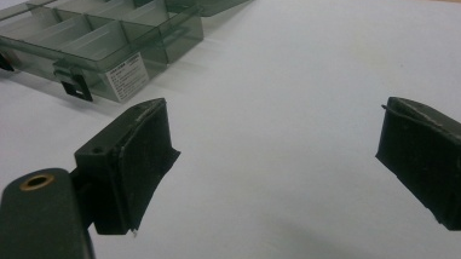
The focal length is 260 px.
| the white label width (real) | 32 millimetres |
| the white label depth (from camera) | 212 millimetres |
